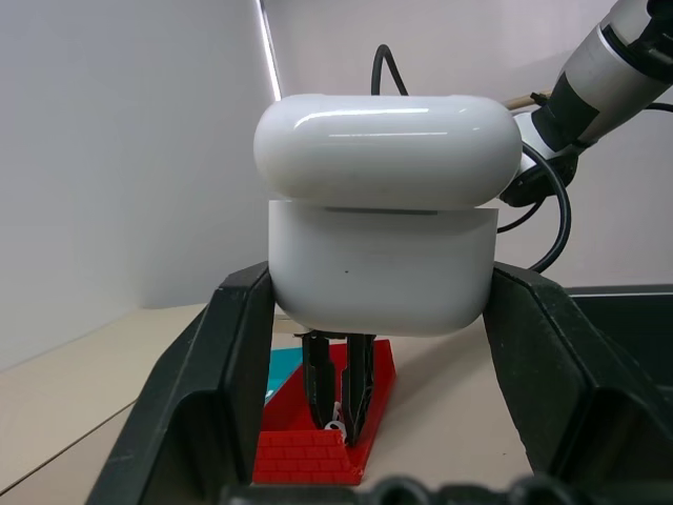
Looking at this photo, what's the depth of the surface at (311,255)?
3.4 in
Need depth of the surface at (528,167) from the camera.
13.5 in
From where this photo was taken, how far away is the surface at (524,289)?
3.0 in
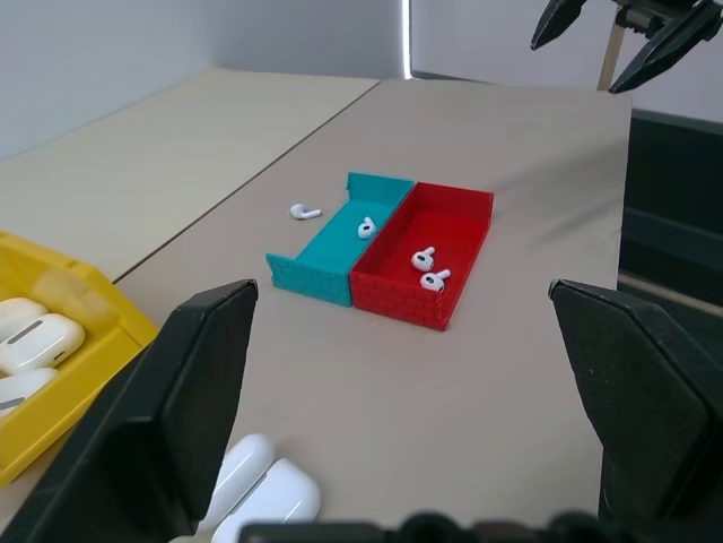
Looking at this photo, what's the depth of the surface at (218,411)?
3.1 in
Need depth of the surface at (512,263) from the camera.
14.6 in
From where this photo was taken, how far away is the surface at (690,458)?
2.4 in
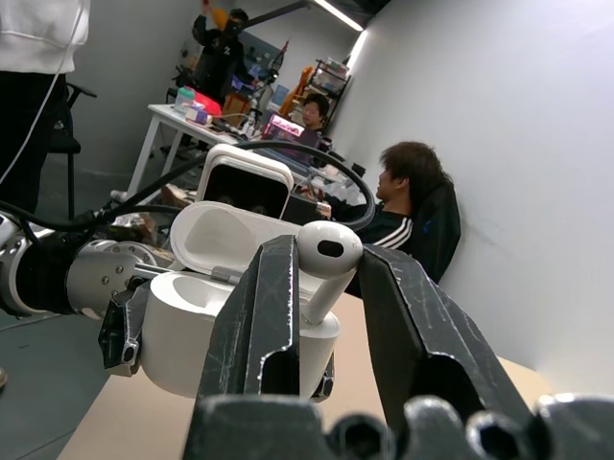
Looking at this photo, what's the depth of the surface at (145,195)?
9.5 in
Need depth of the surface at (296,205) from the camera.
8.1 in
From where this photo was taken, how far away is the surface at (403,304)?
2.7 in
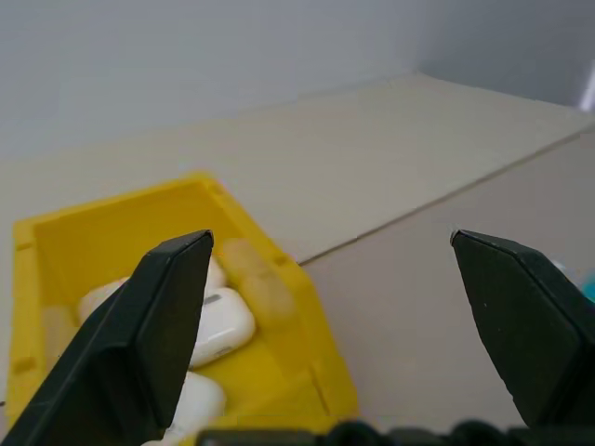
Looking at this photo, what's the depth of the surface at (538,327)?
2.7 in
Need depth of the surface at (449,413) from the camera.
7.1 in
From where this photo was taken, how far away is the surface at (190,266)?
3.3 in
